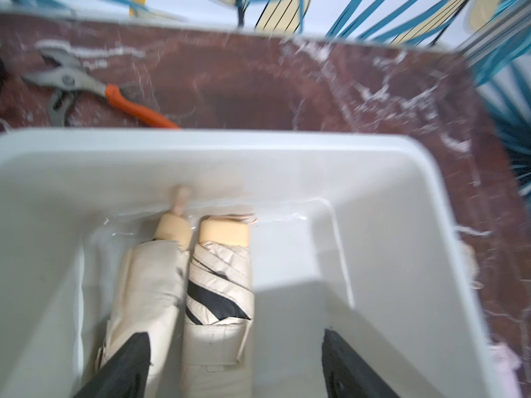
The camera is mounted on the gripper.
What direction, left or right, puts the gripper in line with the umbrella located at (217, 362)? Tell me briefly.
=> Looks like left.
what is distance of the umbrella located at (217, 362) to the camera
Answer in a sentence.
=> I'd say 20.7 cm.
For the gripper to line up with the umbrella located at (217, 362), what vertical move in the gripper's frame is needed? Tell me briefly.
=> Target offset 12.0 cm down.
